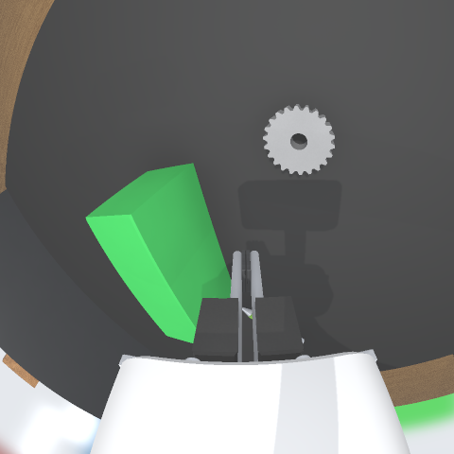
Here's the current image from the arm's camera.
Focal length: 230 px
The off-center distance of the block from the gripper centerline is 50 mm left.
Measured from the camera, the gear is 122 mm away.
The off-center distance of the gear from the gripper centerline is 29 mm right.
Before approaching point [263, 50], the arm must first move 10 mm right and 129 mm up.
In the gripper's forward direction, the gap from the tips to point [263, 50] measures 17 mm.
